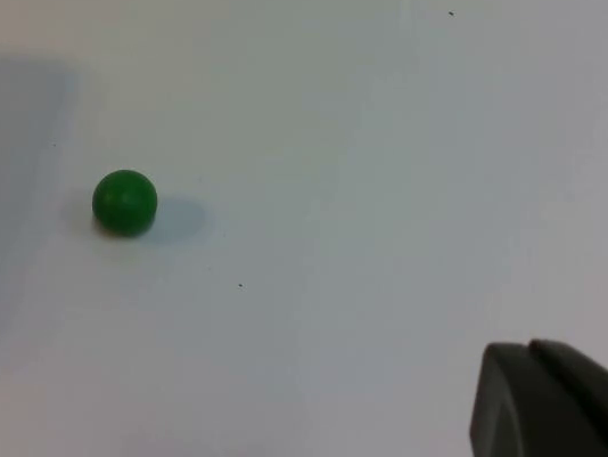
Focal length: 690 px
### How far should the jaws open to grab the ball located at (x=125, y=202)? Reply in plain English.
The ball located at (x=125, y=202) measures 4.2 centimetres across.

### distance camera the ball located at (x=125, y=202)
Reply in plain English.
The ball located at (x=125, y=202) is at a depth of 45.3 centimetres.

